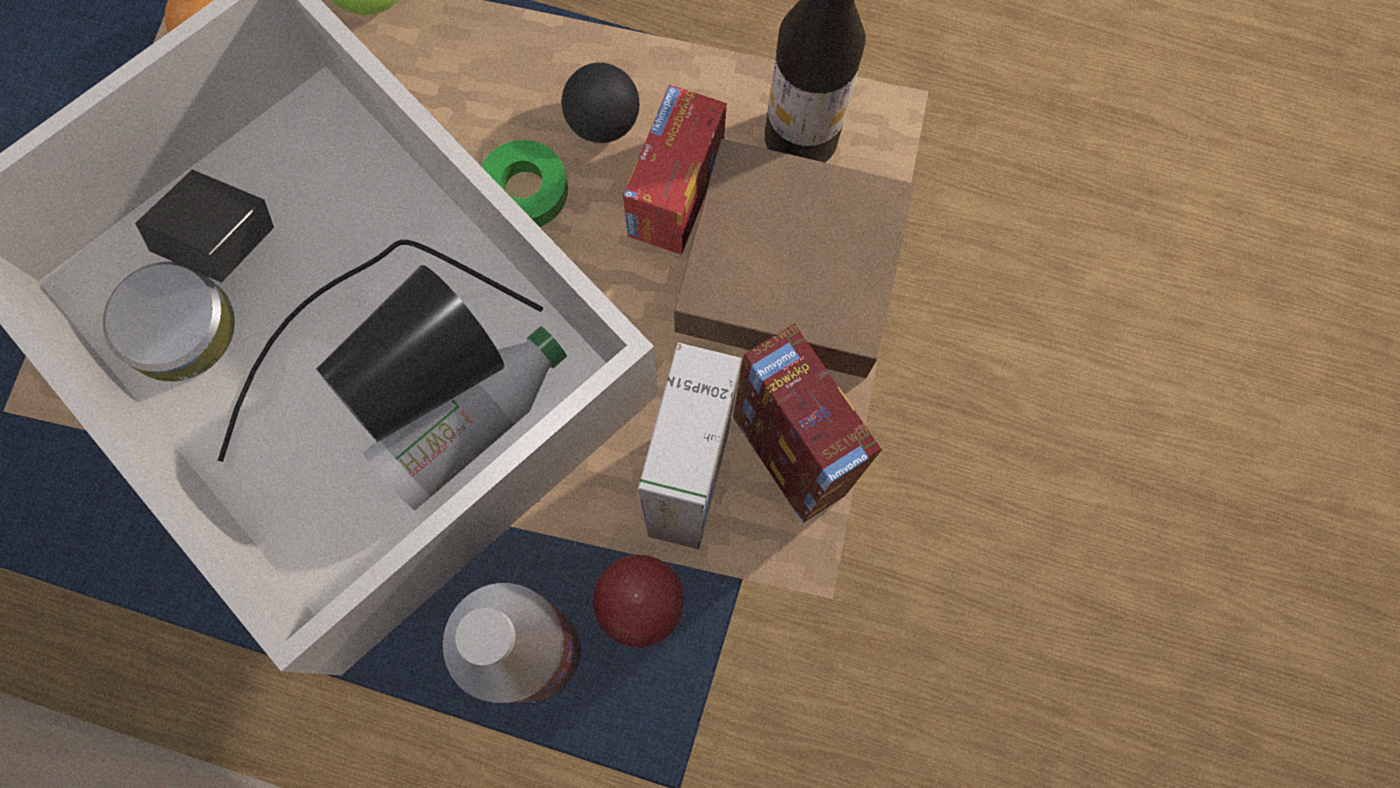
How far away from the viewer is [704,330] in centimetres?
82.1

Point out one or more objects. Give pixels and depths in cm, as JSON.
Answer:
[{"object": "cup", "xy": [410, 356], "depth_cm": 69.8}, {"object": "can", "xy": [168, 322], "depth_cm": 79.9}]

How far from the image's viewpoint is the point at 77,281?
0.844 metres

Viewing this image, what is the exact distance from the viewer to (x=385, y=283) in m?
0.847

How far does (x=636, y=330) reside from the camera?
28.20 inches

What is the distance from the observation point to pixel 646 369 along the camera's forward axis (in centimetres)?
74.5

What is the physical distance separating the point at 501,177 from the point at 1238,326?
1.244 m

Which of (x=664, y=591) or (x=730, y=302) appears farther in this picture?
(x=730, y=302)

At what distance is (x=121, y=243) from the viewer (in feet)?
2.797

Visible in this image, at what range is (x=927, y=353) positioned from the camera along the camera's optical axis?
1.627m

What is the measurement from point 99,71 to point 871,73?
117.0cm

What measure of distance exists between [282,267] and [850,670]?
0.966 metres

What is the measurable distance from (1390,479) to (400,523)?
1445mm

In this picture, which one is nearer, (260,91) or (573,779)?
(260,91)

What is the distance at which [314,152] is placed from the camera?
2.872 feet

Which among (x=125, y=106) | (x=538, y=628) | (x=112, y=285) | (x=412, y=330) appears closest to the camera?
(x=538, y=628)

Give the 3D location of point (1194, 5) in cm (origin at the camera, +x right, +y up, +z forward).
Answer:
(80.4, 63.2, 179.2)

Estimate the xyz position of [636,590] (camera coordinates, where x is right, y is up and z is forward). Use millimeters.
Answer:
(-42, -131, 733)
